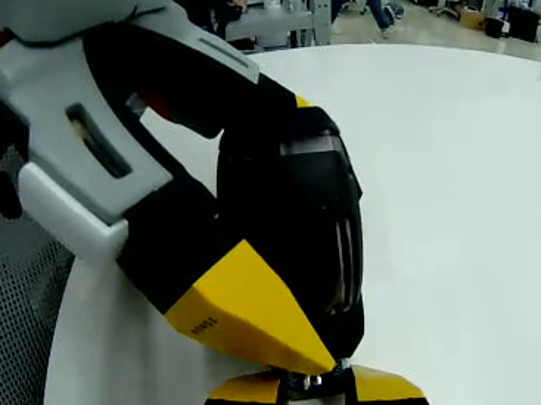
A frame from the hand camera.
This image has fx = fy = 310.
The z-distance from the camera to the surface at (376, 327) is 5.0 inches.
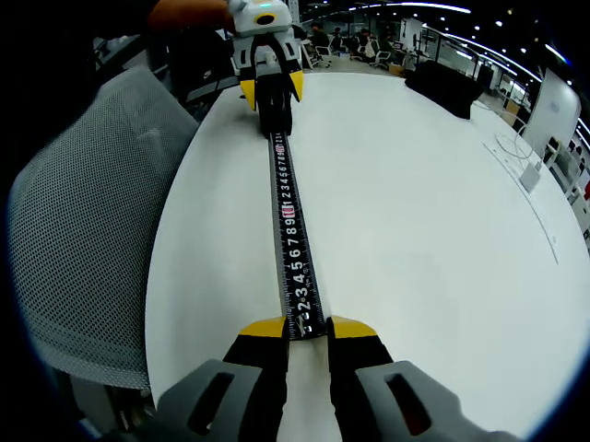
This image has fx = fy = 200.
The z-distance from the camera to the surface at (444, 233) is 6.2 inches.
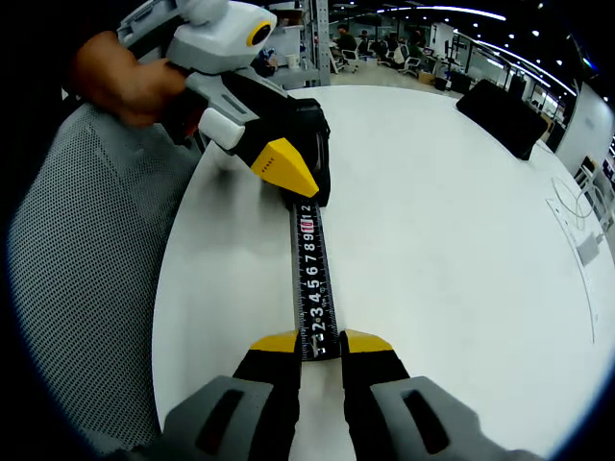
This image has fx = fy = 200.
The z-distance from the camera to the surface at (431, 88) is 102.1 inches.
